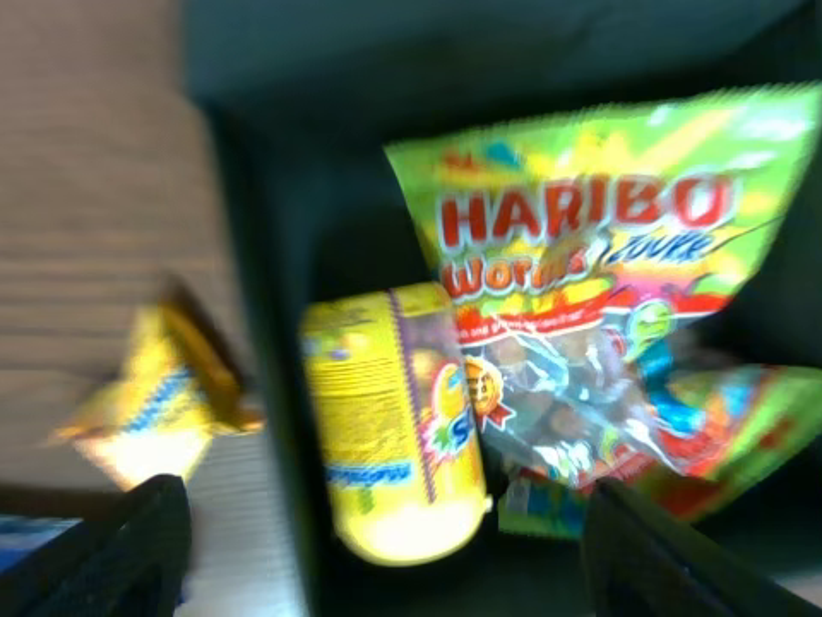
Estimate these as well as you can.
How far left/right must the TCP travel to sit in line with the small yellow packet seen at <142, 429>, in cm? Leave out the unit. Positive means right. -8.6
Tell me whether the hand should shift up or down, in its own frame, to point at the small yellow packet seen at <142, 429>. down
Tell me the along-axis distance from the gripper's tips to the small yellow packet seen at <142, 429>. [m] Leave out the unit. 0.090
